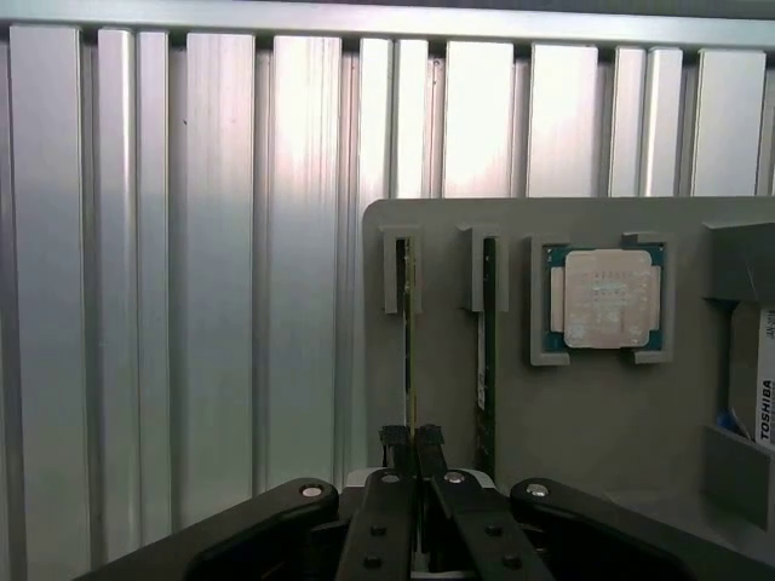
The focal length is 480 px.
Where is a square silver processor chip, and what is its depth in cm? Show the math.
Position in the image: (612, 285)
Edge pixels: (610, 249), (610, 347)
Apparent size = 347 - 249 = 98 px
True size ~ 4.3 cm
Depth = focal length * true size / apparent size = 480 * 4.3 / 98 = 21.1 cm
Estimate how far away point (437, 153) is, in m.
0.22
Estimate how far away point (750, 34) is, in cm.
22.2
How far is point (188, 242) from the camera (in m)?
0.22
